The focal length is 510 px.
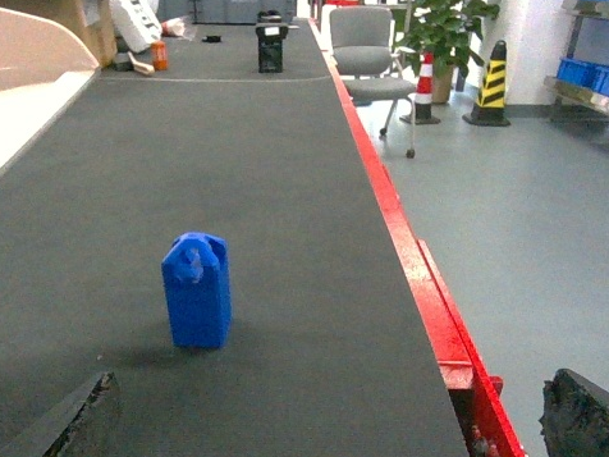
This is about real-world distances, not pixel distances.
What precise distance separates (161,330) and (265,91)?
106.2 cm

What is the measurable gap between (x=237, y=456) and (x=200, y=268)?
0.479 feet

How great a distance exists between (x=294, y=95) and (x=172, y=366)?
1062 millimetres

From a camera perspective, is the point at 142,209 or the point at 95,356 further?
the point at 142,209

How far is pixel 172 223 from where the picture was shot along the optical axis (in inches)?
26.57

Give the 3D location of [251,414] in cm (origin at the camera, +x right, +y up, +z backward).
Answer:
(-4.0, -14.0, -37.7)

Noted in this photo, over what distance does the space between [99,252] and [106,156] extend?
367 millimetres

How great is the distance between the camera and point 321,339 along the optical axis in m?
0.459

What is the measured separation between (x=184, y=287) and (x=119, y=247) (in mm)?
235

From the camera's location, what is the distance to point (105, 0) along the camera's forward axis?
5.623 feet

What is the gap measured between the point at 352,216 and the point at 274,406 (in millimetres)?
363

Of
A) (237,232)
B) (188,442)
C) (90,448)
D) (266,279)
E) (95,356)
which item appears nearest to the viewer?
(90,448)

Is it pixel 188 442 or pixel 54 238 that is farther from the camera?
pixel 54 238

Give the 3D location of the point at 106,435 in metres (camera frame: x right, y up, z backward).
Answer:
(-0.036, -0.038, -0.090)

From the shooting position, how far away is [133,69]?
5.497ft

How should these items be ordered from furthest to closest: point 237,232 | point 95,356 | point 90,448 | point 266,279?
point 237,232, point 266,279, point 95,356, point 90,448

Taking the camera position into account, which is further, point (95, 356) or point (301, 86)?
point (301, 86)

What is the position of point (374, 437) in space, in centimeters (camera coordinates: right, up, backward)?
(5.0, -15.0, -36.3)

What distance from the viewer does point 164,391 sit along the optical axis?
0.395 meters

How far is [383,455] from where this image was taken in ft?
1.148

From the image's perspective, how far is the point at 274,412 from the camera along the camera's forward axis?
379mm

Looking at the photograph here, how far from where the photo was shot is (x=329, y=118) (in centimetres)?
116.9

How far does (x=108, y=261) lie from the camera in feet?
1.899
